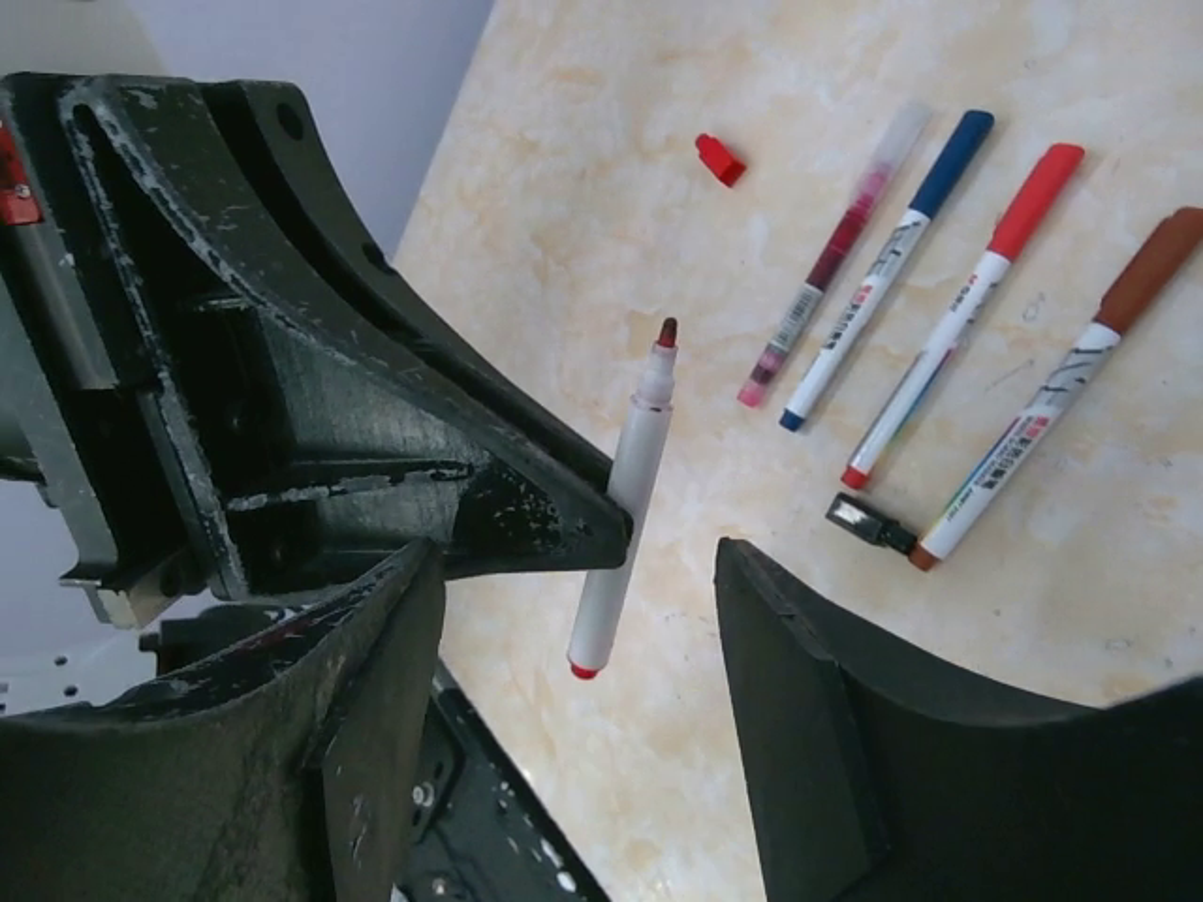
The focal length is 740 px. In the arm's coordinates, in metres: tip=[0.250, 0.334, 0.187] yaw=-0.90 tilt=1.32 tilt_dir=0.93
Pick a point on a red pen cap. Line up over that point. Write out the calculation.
Red pen cap: at (1049, 173)
Where the gripper would land: (582, 556)
Gap right in the image ≈ 0.073 m
Gap up in the image ≈ 0.147 m
Image right, in the arm's axes = (cos(yaw), sin(yaw)) = (cos(-0.90), sin(-0.90)) = (0.622, -0.783)
Image up, in the arm's axes = (-sin(yaw), cos(yaw)) = (0.783, 0.622)
Move = gap right · image right + gap up · image up = 0.073 · (0.622, -0.783) + 0.147 · (0.783, 0.622) = (0.161, 0.034) m
Goal = tip + move = (0.250, 0.334) + (0.161, 0.034) = (0.411, 0.368) m
Distance to move = √(0.161² + 0.034²) = 0.165 m
Lined up before the move (within 0.02 m)? 0.165 ≥ 0.02, so no
